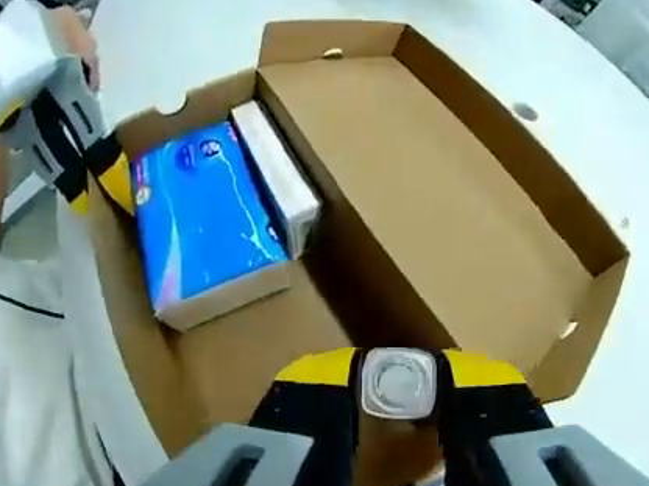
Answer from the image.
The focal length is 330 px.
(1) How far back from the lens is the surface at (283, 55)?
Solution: 9.4 inches
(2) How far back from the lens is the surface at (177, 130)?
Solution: 9.5 inches
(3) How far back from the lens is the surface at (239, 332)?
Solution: 9.3 inches
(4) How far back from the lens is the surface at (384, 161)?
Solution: 8.2 inches
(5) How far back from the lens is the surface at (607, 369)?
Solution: 8.6 inches
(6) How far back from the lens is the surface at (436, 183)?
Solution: 8.2 inches
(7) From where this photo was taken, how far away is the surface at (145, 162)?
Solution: 9.2 inches
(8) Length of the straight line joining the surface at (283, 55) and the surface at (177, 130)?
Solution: 4.2 inches
